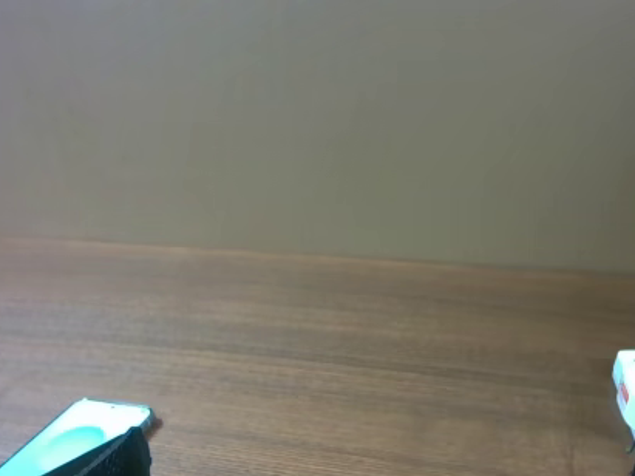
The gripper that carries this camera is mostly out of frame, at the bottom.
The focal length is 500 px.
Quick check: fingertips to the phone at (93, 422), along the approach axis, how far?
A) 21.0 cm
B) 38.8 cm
A) 21.0 cm
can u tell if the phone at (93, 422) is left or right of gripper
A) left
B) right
A) left
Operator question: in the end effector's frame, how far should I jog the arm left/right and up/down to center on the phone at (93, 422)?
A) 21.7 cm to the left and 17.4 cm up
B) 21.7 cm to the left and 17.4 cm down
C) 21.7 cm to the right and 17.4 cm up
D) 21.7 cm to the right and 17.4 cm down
B) 21.7 cm to the left and 17.4 cm down
